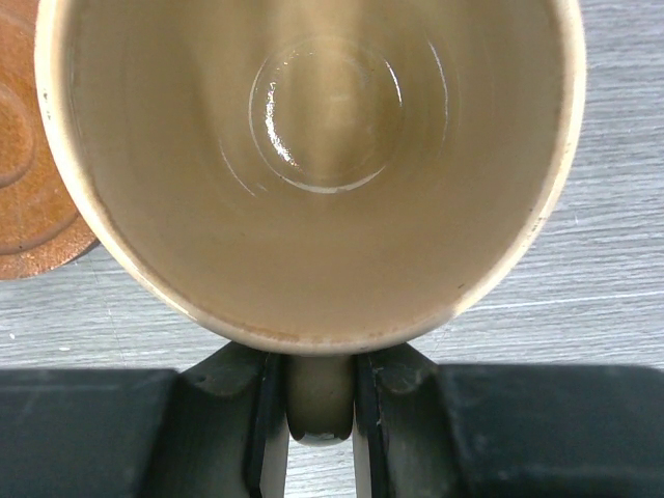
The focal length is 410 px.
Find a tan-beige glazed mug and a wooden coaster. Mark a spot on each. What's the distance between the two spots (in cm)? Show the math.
Tan-beige glazed mug: pixel (319, 173), depth ≈ 14.9 cm
Wooden coaster: pixel (45, 232), depth ≈ 15.3 cm
Offset in the image plane ≈ 10.6 cm
Depth offset = 15.3 − 14.9 = 0.4 cm
Distance = √(offset in the image plane² + depth offset²) = √(10.6² + 0.4²) = 10.6 cm
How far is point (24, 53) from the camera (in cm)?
14.0
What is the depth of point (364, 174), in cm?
14.8
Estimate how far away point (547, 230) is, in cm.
17.3
